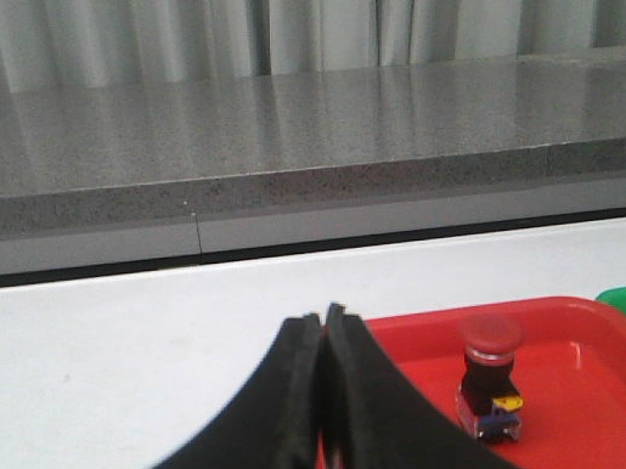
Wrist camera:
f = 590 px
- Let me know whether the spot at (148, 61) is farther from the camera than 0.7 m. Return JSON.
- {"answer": true}
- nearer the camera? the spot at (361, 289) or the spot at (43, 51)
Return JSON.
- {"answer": "spot at (361, 289)"}
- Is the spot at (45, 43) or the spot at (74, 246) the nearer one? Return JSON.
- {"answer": "spot at (74, 246)"}
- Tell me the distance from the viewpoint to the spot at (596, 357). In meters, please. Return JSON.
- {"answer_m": 0.44}
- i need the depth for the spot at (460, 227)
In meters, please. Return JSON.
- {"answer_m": 0.67}
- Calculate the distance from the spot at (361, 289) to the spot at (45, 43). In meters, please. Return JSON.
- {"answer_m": 0.89}
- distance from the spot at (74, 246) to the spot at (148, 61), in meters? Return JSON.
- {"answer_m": 0.65}
